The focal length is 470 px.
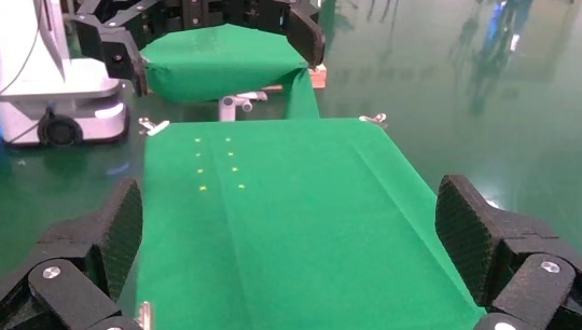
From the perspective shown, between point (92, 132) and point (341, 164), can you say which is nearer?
point (341, 164)

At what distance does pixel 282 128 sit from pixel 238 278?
487 millimetres

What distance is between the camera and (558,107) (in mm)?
2513

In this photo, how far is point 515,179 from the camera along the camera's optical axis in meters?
1.962

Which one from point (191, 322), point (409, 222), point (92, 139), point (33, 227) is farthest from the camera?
point (92, 139)

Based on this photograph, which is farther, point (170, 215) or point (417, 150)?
point (417, 150)

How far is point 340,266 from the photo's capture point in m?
0.753

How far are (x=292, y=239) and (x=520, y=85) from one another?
2.386m

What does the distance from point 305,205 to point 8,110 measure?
4.900 ft

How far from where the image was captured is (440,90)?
2.662 meters

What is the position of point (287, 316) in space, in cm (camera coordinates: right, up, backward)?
(-0.7, -21.5, -66.8)

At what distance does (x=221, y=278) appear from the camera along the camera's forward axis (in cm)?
71.6

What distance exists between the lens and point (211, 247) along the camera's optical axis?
772 mm

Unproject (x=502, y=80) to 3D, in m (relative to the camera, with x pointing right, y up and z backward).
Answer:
(1.222, 0.491, -2.799)

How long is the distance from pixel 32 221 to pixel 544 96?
255.7 centimetres

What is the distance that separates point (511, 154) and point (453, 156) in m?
0.257

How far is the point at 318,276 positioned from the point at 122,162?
130.1 cm

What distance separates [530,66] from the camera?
2.970m

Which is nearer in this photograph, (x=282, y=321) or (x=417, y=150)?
(x=282, y=321)

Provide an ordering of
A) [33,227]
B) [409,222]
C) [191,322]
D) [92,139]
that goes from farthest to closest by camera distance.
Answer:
[92,139], [33,227], [409,222], [191,322]

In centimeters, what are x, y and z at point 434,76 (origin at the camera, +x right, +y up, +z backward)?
(84.2, 52.5, -282.8)

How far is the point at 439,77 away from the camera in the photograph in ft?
9.215

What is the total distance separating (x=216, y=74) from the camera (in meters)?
1.467
